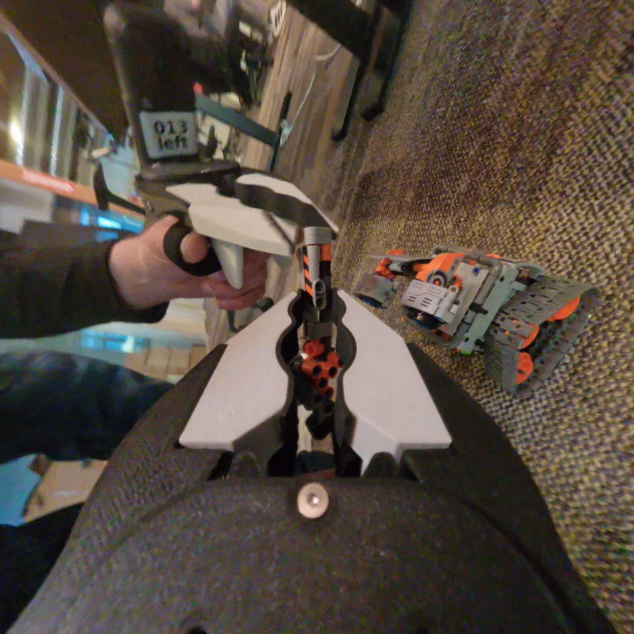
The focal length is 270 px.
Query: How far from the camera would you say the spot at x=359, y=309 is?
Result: The depth is 0.113 m.
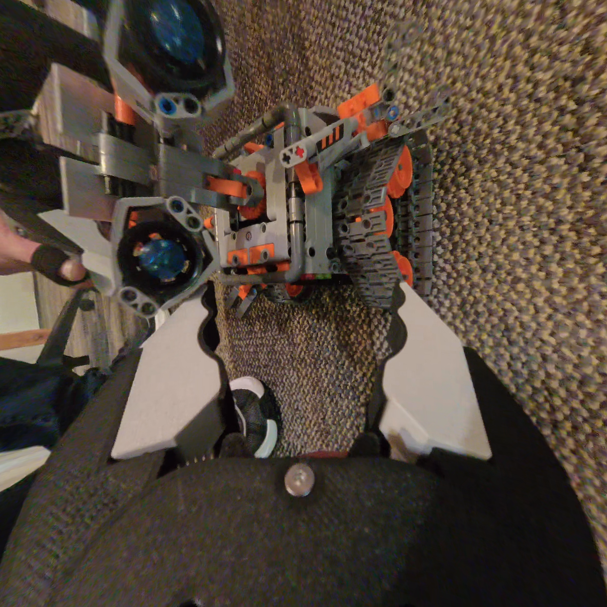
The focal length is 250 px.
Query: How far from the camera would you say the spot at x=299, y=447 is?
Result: The depth is 0.321 m.
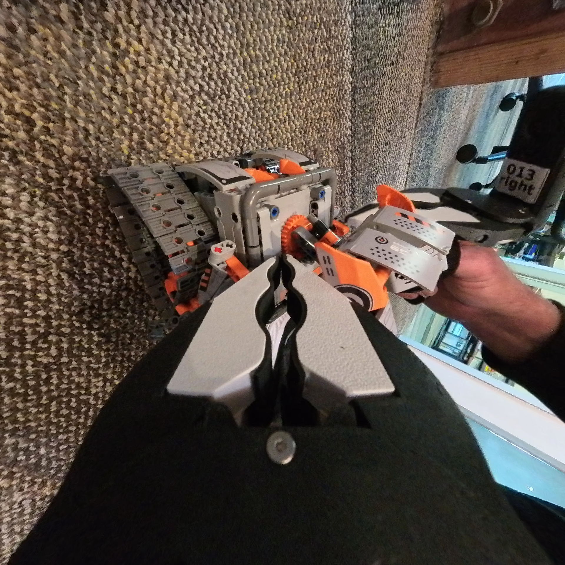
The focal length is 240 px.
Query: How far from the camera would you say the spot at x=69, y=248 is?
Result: The depth is 0.166 m.
